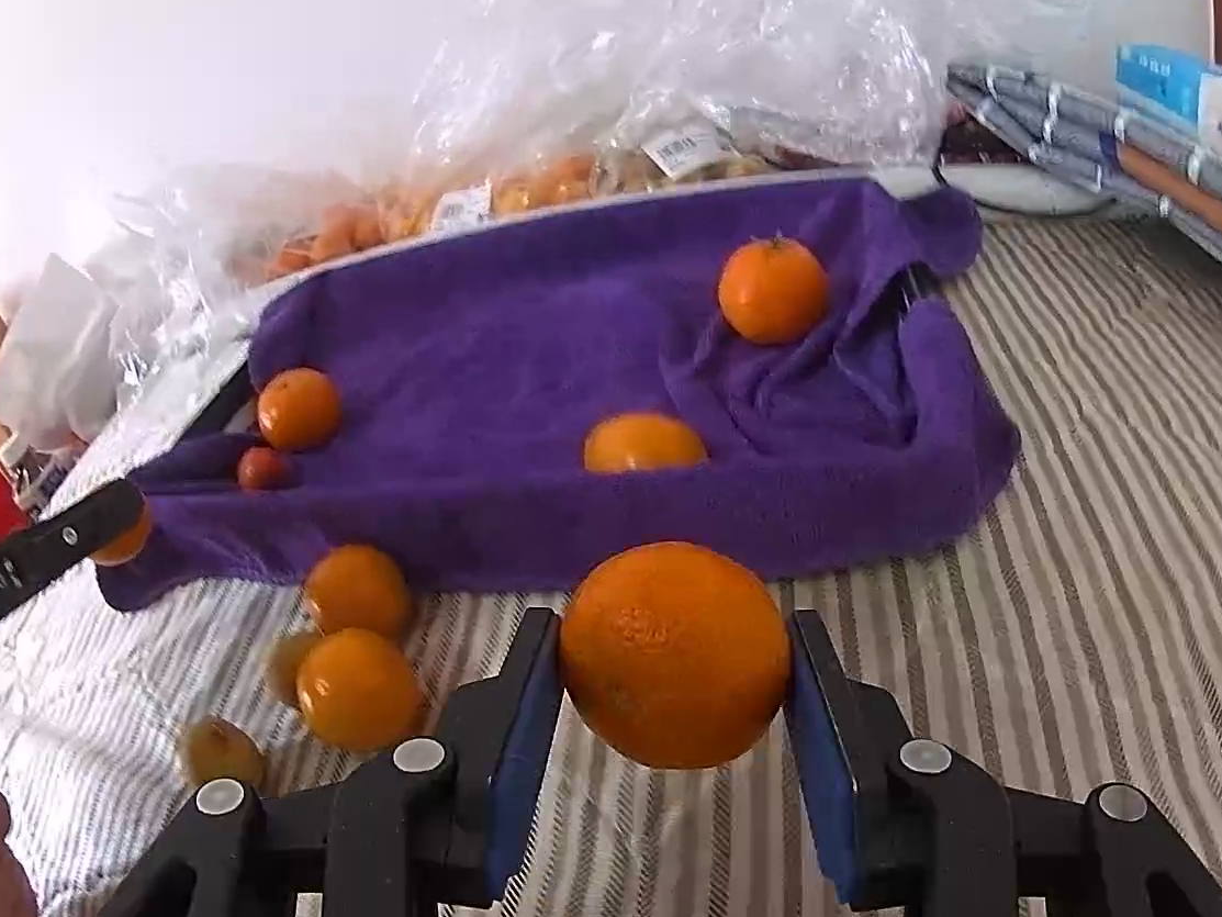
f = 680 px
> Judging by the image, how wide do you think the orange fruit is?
4 centimetres
